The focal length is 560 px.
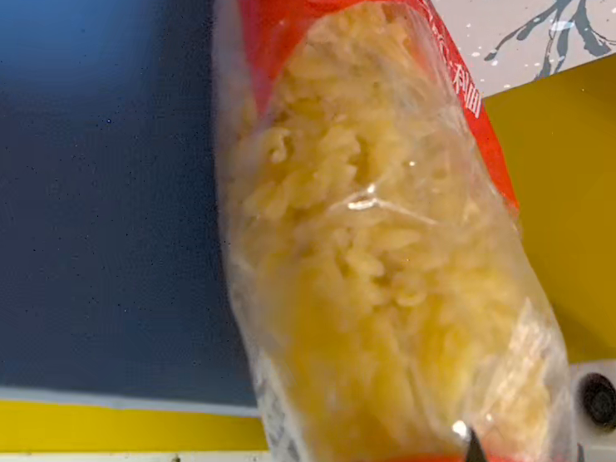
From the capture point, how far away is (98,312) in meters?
0.131

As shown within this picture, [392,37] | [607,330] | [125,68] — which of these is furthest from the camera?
[607,330]

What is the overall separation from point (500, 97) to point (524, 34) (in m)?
0.362

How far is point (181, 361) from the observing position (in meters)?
0.146

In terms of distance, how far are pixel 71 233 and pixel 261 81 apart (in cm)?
5.0

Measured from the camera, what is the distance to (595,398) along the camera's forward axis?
8.92 inches

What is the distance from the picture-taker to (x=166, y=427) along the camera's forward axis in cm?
30.9

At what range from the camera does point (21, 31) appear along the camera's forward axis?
12.3cm

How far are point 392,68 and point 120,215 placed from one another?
2.72 inches

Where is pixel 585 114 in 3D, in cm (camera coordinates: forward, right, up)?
(33.0, 17.9, 6.9)

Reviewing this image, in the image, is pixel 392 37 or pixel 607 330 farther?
pixel 607 330

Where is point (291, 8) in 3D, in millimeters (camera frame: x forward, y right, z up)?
(115, -3, 44)

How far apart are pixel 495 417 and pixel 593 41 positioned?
0.739 meters

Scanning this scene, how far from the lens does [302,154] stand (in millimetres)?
101

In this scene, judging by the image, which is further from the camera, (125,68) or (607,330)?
(607,330)

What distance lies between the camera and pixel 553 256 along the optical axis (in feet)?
1.062

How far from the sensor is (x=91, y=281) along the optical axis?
0.130m

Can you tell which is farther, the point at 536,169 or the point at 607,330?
the point at 536,169

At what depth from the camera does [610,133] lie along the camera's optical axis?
1.039 ft

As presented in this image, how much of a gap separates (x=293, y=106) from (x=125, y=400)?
7.0 centimetres

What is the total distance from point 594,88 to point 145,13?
11.45 inches

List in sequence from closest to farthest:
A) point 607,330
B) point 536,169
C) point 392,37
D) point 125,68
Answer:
1. point 392,37
2. point 125,68
3. point 607,330
4. point 536,169

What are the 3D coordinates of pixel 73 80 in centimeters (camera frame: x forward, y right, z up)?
(13.3, -5.1, 3.2)
